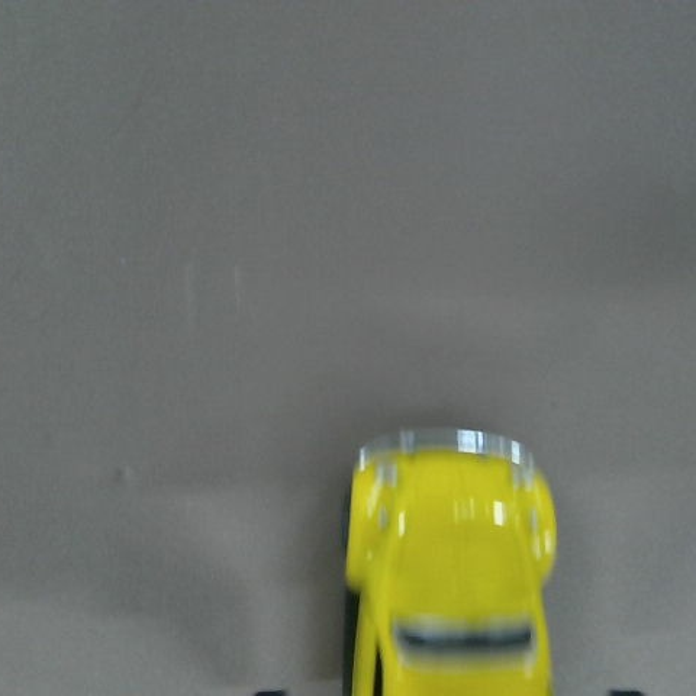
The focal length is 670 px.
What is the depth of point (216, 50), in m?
0.19
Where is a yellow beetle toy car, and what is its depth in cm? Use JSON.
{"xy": [473, 637], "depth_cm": 14.0}
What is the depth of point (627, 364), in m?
0.19
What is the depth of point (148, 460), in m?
0.18
